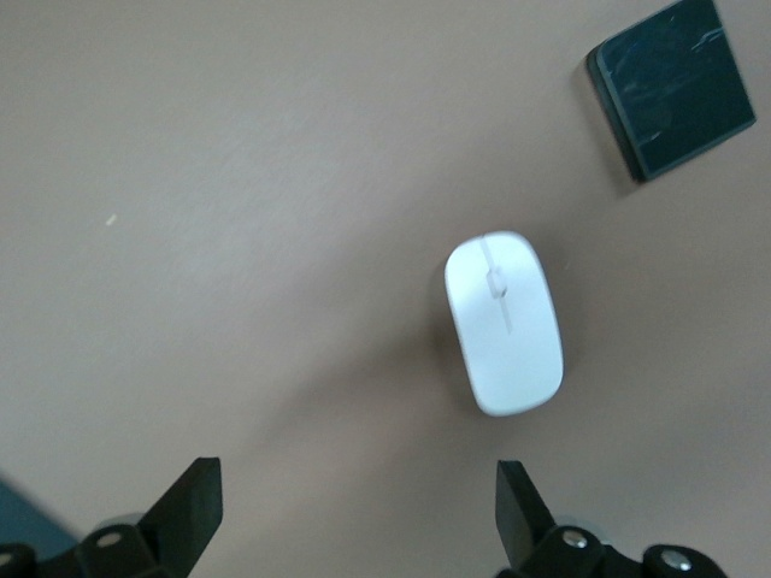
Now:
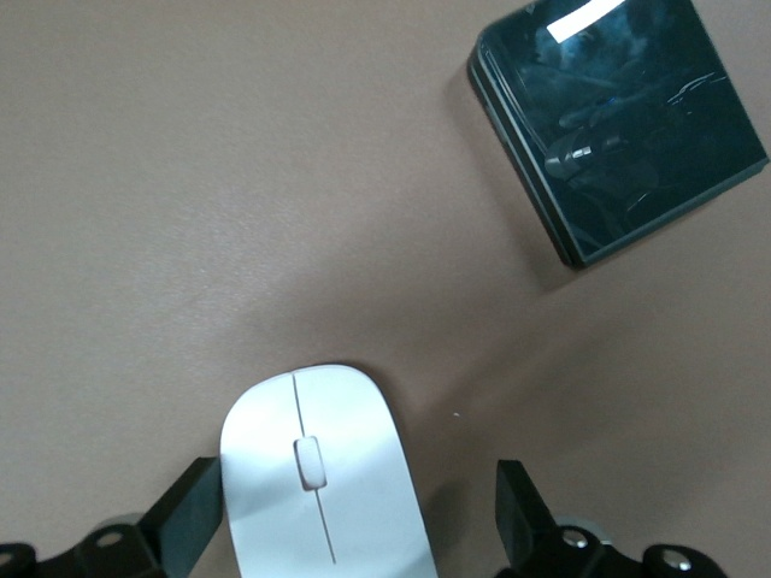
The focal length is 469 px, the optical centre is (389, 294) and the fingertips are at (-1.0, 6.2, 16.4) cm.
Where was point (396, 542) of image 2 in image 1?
[540, 325]
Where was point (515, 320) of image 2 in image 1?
[602, 212]
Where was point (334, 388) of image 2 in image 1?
[506, 243]
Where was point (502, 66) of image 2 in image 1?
[611, 66]
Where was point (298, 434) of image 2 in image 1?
[488, 268]
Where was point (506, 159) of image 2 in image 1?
[604, 117]
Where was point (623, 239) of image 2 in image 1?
[670, 165]
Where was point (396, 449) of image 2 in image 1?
[539, 279]
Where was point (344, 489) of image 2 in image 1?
[513, 296]
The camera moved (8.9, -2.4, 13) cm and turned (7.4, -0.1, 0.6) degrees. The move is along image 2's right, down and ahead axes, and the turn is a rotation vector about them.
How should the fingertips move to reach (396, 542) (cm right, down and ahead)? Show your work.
Match in image 1: (540, 325)
Lens distortion: small
Without the rotation = (540, 325) rotated by (-7.4, 0.1, -0.6) degrees = (544, 385)
Disparity in y = 385 − 542 = -157 px
Pixels from centre = 385 − 294 = 91 px
Depth = (focal length × move down − pixels from centre × move ahead) ÷ disparity = (469 × (-2.4) − 91 × 13) ÷ (-157) = (-1125.6 − 1183) ÷ (-157) = -2308.6 ÷ (-157) = 14.7 cm
Right of the camera = (x − centre x) × depth ÷ focal length = (396 − 389) × 14.7 ÷ 469 = 0.2 cm
Down from the camera = (y − centre y) × depth ÷ focal length = (542 − 294) × 14.7 ÷ 469 = 7.8 cm
From the fingertips = (right, down, depth) − fingertips = (0.2, 7.8, 14.7) − (-1.0, 6.2, 16.4) = (1.2, 1.6, -1.7) cm
Would the fingertips close on that exact spot? maybe
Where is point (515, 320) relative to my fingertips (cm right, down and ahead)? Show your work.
Match in image 1: (602, 212)
Lens distortion: small
Without the rotation = (602, 212) rotated by (-7.4, 0.1, -0.6) degrees = (599, 271)
Disparity in x = 599 − 515 = 84 px
Pixels from centre = 599 − 389 = 210 px
Depth = (focal length × move right − pixels from centre × move ahead) ÷ disparity = (469 × 8.9 − 210 × 13) ÷ 84 = (4174.1 − 2730) ÷ 84 = 1444.1 ÷ 84 = 17.2 cm
Right of the camera = (x − centre x) × depth ÷ focal length = (515 − 389) × 17.2 ÷ 469 = 4.6 cm
Down from the camera = (y − centre y) × depth ÷ focal length = (320 − 294) × 17.2 ÷ 469 = 1.0 cm
From the fingertips = (right, down, depth) − fingertips = (4.6, 1.0, 17.2) − (-1.0, 6.2, 16.4) = (5.6, -5.2, 0.8) cm
Would the fingertips close on that exact spot? no
